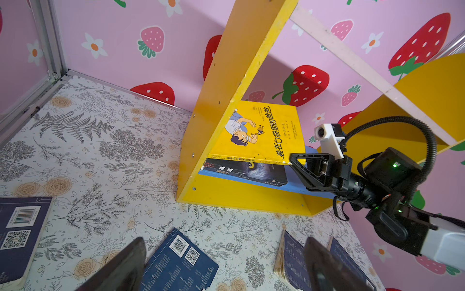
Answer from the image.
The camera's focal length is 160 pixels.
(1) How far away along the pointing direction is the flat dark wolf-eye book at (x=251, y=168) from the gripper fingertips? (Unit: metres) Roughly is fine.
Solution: 0.24 metres
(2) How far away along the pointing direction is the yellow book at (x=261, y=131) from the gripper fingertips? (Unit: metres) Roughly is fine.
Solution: 0.28 metres
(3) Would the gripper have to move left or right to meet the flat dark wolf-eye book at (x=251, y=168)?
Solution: Right
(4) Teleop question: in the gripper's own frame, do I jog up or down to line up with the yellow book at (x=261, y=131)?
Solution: Down
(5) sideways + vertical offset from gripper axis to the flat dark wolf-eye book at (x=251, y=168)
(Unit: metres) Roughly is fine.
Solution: 0.06 metres to the right / 0.10 metres down
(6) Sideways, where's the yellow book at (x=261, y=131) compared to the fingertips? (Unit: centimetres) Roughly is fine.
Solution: 8 centimetres to the right
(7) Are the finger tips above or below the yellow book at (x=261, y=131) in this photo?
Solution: Below
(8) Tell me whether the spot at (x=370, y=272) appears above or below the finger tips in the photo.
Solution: Below
